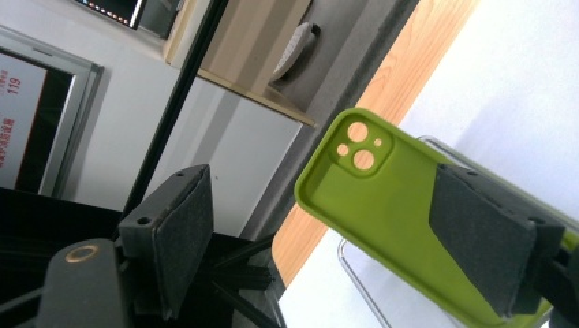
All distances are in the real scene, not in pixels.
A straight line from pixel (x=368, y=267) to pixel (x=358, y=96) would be 113.4 cm long.
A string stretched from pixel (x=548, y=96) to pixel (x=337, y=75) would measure 132.9 cm.
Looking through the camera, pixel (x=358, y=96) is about 130.8 cm away.
